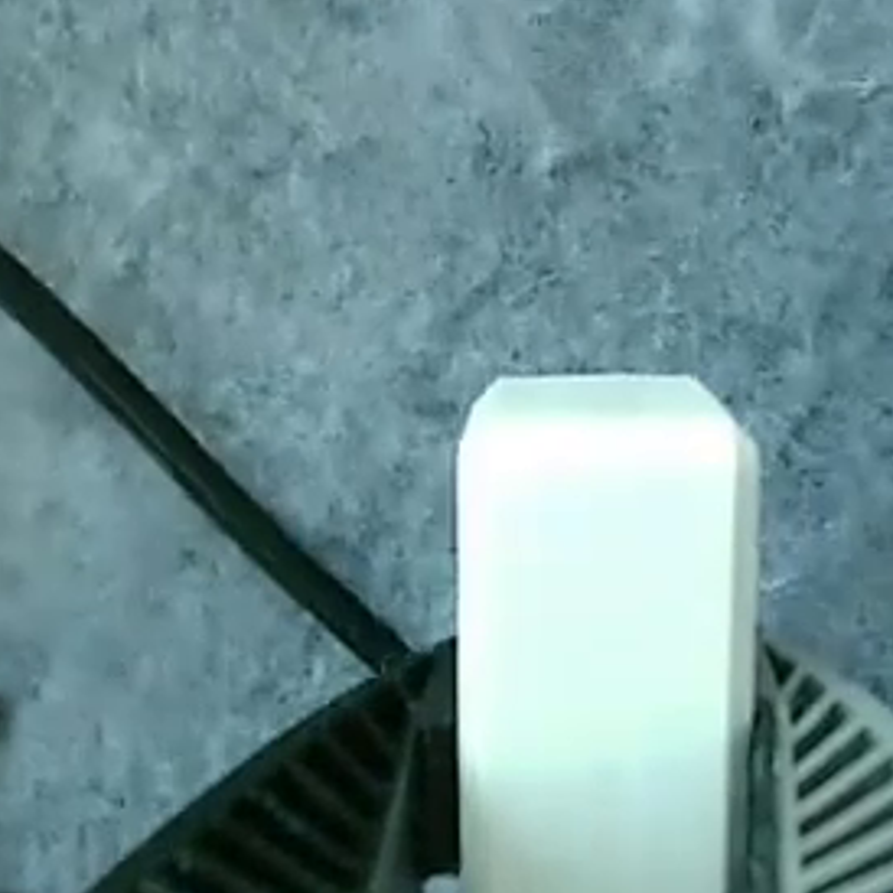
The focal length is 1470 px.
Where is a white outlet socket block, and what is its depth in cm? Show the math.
Pixel: (598, 536)
Edge pixels: (457, 741), (747, 741)
Span in pixels = 747 − 457 = 290 px
Real span ≈ 2.0 cm
Distance from the camera = focal length × real span ÷ span in pixels = 1470 × 2.0 ÷ 290 = 10.1 cm
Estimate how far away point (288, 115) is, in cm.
16.0
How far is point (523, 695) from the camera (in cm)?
10.1
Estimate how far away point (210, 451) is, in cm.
16.9
